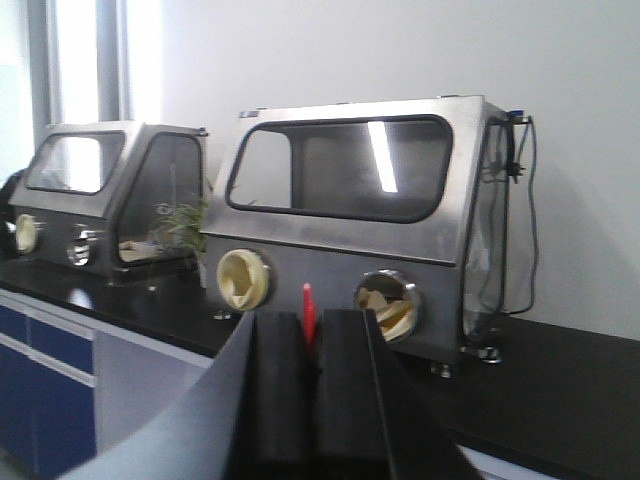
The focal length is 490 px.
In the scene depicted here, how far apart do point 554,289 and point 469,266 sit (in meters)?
0.37

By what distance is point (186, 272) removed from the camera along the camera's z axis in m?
1.83

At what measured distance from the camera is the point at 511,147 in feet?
4.01

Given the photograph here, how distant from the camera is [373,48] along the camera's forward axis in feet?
5.35

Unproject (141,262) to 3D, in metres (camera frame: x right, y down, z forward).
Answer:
(-0.585, 0.153, 1.738)

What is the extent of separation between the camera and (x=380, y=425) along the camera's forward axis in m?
0.08

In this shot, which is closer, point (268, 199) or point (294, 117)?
point (294, 117)

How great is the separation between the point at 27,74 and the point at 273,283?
3.14m

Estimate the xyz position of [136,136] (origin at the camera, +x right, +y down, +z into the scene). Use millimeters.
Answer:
(-591, -284, 1705)

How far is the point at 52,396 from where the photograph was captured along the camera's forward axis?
5.285 ft

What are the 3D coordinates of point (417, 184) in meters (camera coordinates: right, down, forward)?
(0.244, -0.077, 1.105)

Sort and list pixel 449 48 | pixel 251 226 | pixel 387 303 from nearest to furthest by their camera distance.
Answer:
pixel 387 303, pixel 251 226, pixel 449 48

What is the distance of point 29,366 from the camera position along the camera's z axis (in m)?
1.69

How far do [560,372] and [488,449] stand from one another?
0.37m

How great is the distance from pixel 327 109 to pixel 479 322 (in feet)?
2.04

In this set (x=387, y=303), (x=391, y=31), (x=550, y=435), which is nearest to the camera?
(x=550, y=435)

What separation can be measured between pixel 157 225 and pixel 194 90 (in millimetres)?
656

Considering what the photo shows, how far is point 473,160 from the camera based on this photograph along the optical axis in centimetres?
98.9

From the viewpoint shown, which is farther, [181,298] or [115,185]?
[115,185]

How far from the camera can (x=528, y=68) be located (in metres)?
1.36

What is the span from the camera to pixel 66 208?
5.744 feet

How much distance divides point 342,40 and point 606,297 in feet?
3.68

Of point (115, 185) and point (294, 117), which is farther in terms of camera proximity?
point (115, 185)
